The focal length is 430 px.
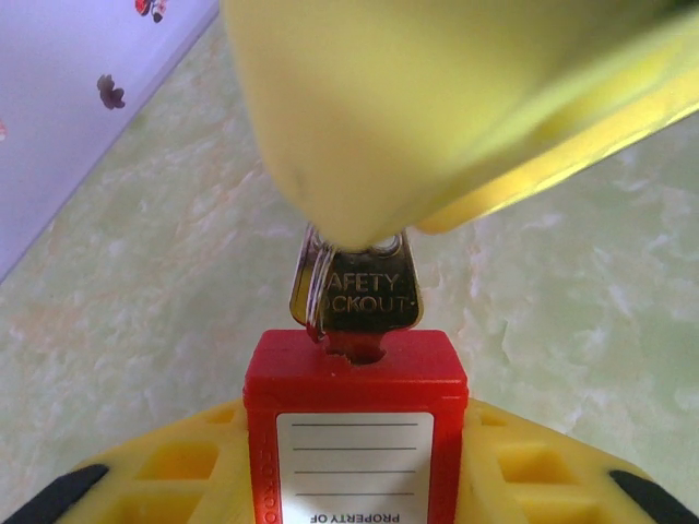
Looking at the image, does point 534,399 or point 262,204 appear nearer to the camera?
point 534,399

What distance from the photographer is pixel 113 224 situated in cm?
44.5

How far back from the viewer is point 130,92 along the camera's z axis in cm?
55.3

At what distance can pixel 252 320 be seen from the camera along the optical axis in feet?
1.114

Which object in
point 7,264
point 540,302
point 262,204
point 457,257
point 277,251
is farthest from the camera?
point 7,264

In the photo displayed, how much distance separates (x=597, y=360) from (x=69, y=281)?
46.1 centimetres

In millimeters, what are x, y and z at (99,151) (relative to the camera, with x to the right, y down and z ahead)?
(-316, -140, 538)

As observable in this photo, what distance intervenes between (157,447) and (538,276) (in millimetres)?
275

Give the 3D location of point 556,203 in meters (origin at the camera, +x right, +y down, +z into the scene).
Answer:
(0.151, -0.042, 0.312)

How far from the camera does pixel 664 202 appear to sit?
28.9 cm

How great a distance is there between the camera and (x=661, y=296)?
0.861 feet

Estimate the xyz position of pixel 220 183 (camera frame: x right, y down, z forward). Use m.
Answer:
(-0.129, -0.077, 0.426)

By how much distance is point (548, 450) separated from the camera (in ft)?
0.221

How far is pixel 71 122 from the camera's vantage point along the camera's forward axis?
503 millimetres

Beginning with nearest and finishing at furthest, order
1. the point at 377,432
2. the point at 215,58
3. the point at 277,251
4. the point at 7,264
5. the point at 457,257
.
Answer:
the point at 377,432 < the point at 457,257 < the point at 277,251 < the point at 7,264 < the point at 215,58

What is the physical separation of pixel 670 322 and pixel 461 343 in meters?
0.123

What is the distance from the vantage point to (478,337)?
28.3cm

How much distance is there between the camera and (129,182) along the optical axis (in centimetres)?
46.9

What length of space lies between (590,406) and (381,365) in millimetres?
226

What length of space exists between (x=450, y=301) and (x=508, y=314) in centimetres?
3.9

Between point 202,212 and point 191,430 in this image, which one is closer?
point 191,430

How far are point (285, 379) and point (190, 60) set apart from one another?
1.948ft

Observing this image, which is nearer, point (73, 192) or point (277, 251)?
point (277, 251)
